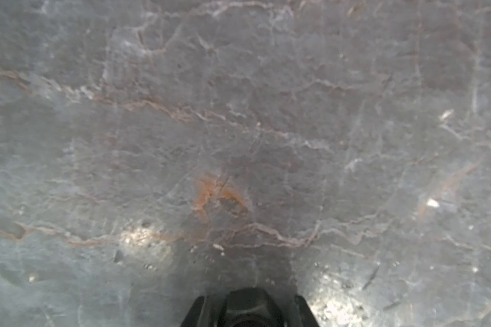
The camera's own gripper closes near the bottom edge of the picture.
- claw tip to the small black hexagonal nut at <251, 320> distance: 4 mm
